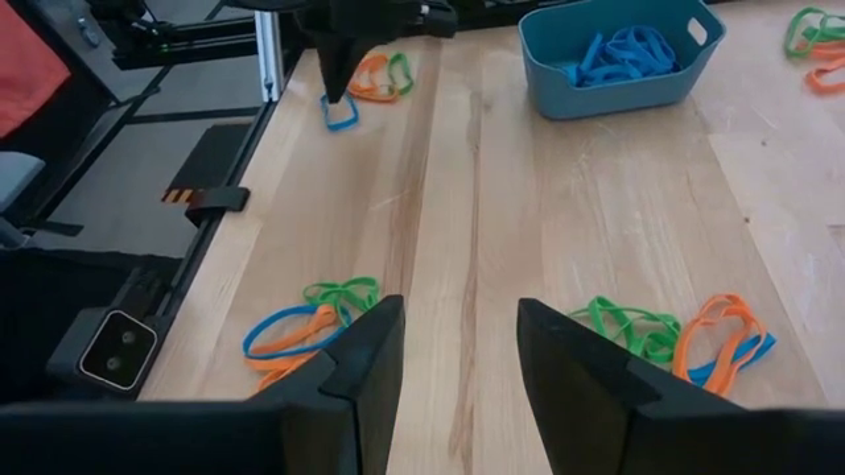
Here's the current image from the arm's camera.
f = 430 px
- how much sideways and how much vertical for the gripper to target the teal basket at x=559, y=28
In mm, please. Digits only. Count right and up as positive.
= +118, +102
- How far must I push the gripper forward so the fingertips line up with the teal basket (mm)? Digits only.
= 356
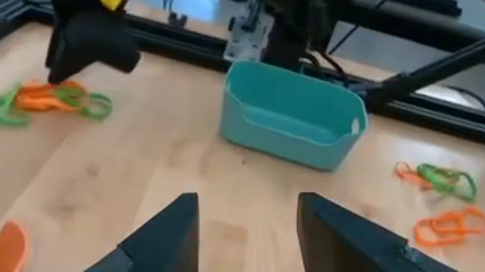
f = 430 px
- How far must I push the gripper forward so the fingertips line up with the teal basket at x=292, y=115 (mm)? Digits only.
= 400
